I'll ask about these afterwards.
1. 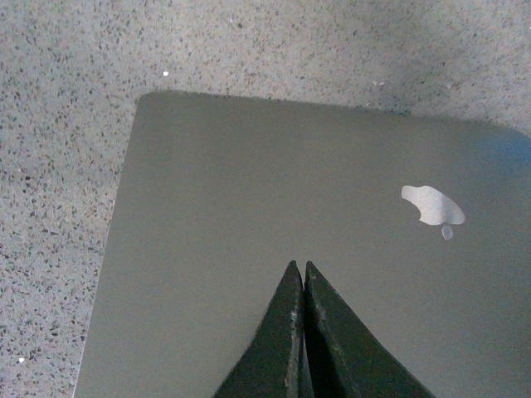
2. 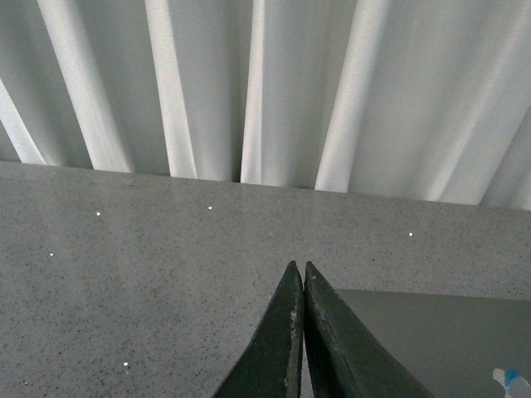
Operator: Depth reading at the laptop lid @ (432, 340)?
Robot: 34.0cm.
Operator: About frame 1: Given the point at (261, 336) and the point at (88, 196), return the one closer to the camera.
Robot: The point at (261, 336).
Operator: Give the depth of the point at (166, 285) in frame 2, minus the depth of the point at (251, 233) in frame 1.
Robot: 18.8cm.
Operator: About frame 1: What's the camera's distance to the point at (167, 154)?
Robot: 20.5cm.
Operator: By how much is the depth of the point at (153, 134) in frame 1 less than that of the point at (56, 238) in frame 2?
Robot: 24.4cm.
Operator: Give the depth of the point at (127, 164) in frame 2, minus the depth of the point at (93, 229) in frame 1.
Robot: 39.7cm.
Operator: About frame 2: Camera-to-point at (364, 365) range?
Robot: 6.1cm.
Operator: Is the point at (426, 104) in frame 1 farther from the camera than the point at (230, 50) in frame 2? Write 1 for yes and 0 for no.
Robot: 0
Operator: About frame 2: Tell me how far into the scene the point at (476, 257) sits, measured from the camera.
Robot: 45.9cm.
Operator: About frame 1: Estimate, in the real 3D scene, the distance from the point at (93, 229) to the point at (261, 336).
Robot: 16.0cm.
